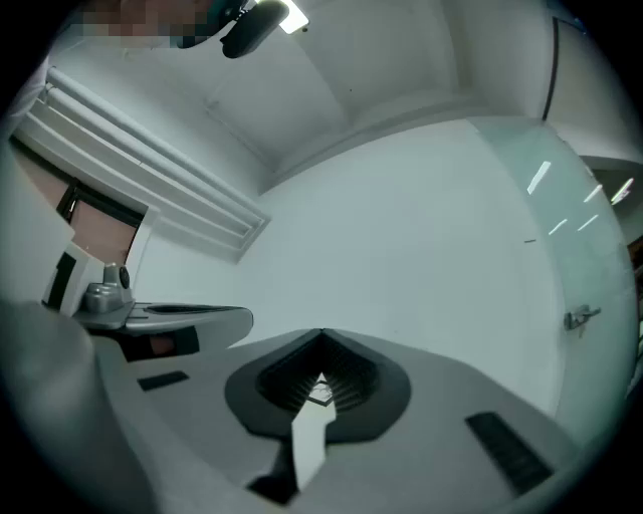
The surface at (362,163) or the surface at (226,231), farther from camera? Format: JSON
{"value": "surface at (226,231)"}

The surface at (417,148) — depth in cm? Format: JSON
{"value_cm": 84.3}

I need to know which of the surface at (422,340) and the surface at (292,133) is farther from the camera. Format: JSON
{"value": "surface at (292,133)"}

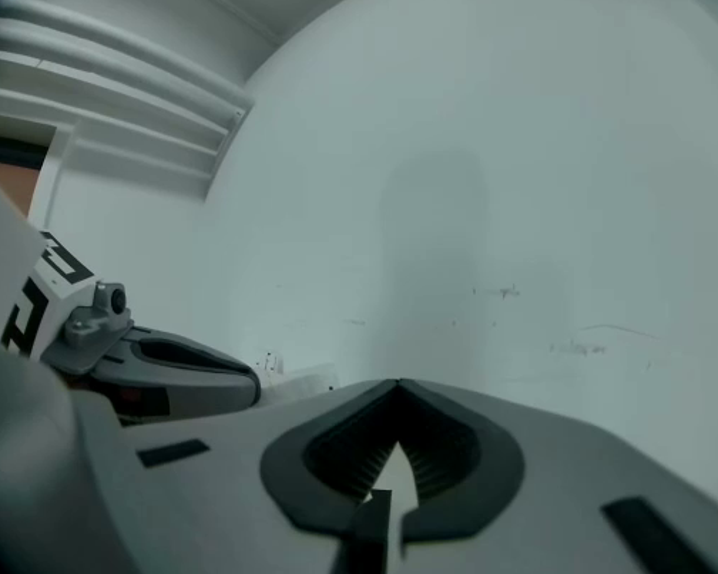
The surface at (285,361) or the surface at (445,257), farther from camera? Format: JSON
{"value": "surface at (285,361)"}

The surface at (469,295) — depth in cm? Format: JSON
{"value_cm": 29.0}

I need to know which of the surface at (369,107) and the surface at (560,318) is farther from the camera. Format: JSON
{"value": "surface at (369,107)"}

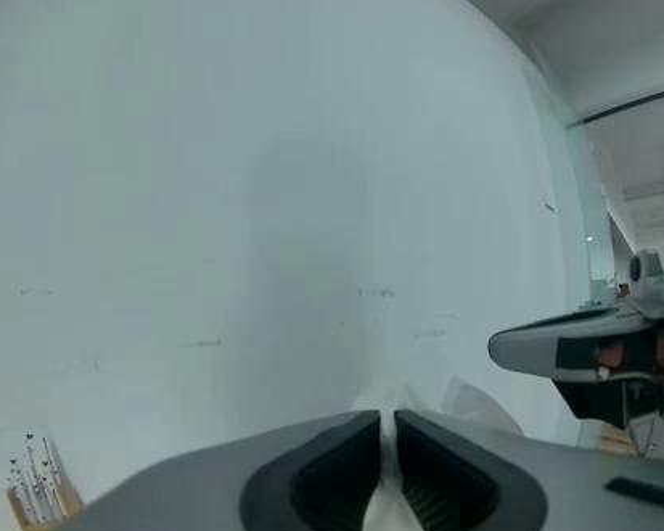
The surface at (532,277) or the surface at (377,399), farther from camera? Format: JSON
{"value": "surface at (532,277)"}

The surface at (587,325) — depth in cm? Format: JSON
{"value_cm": 9.5}

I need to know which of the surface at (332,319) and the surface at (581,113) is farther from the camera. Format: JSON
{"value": "surface at (581,113)"}

